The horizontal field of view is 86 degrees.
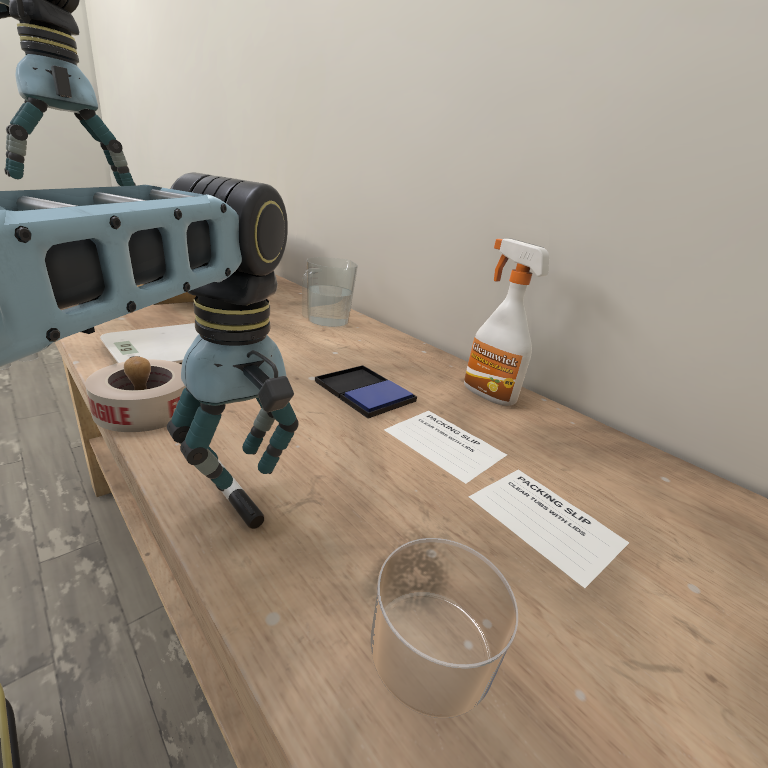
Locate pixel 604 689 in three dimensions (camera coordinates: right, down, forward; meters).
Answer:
(0.168, 0.233, 0.312)

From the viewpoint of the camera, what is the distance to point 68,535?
1.300 m

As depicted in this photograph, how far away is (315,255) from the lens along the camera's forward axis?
1.229 meters

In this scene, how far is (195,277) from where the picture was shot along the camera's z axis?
9.65 inches

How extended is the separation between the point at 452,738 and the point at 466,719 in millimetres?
16

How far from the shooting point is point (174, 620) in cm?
86.2

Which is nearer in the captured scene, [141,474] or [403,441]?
[141,474]

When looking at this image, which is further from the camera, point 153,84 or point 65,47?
point 153,84

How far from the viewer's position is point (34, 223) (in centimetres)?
15.4

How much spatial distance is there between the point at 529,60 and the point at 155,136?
1.969 meters

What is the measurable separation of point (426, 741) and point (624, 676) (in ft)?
0.561

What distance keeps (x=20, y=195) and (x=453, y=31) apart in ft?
2.831

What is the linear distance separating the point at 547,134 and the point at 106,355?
83.6 cm

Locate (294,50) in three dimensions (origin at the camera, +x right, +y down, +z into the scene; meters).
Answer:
(-0.241, -0.899, 1.101)

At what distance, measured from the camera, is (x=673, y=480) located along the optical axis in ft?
1.905

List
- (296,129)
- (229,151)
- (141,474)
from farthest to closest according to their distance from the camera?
(229,151) → (296,129) → (141,474)

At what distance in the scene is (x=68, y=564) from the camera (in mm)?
1211

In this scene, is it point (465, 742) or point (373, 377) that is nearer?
point (465, 742)

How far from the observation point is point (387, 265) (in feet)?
3.341

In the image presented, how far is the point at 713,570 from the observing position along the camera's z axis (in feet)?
1.430

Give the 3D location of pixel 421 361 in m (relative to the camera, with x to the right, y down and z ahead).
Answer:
(0.079, -0.048, 0.863)

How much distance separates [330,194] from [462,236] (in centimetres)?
46.6

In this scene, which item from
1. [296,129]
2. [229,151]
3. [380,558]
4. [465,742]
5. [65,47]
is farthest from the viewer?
[229,151]
